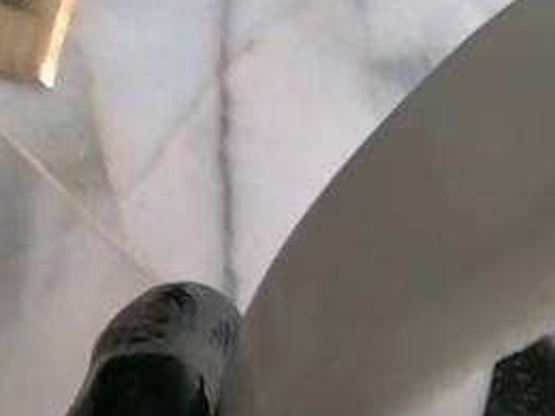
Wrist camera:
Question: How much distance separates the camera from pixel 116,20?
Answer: 66.7 centimeters

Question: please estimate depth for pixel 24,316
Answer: 62.6 centimeters

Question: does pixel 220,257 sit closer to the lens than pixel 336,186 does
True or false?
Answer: false

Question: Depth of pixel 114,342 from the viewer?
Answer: 7.2 centimeters

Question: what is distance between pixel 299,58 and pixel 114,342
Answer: 60.9 centimeters

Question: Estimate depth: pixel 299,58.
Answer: 66.7 centimeters

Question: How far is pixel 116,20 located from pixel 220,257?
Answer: 20.0 centimeters

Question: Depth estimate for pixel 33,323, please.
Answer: 62.5 centimeters

